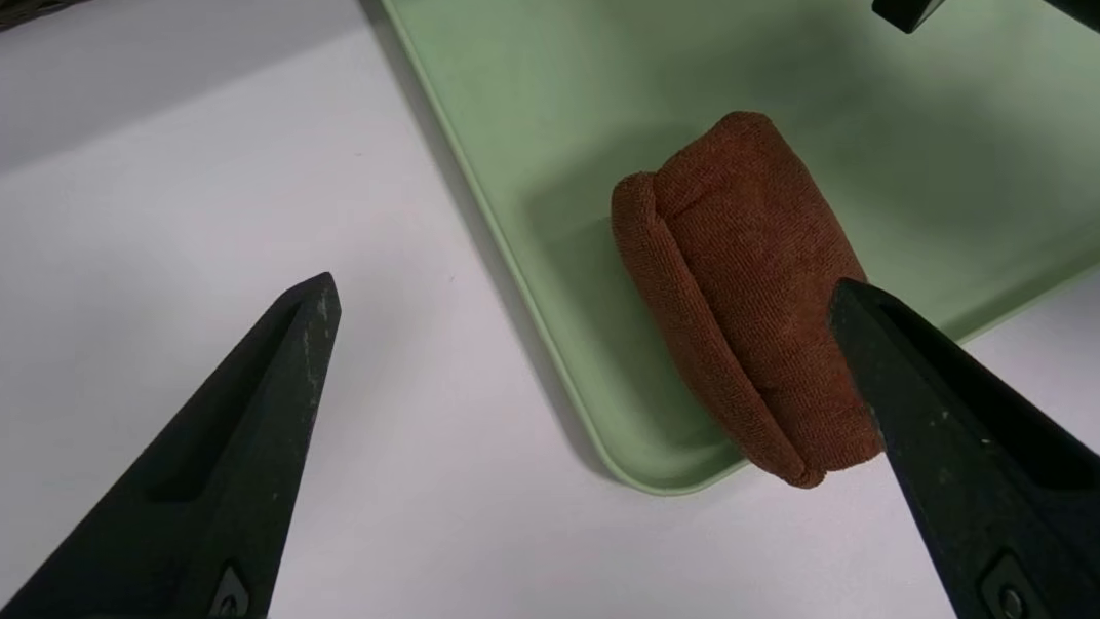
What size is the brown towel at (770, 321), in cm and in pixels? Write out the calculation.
Real span ≈ 12.0 cm
Edge pixels: (682, 149), (846, 467)
Span in the image = √((846 − 682)² + (467 − 149)²) = 358 px
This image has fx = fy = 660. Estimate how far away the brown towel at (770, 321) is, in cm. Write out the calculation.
Distance = focal length × real span / span in the image = 660 × 12.0 / 358 = 22.1 cm
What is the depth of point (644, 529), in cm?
27.1
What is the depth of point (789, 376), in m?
0.219
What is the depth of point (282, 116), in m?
0.262
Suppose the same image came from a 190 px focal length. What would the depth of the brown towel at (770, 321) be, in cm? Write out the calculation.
Distance = focal length × real span / span in the image = 190 × 12.0 / 358 = 6.4 cm
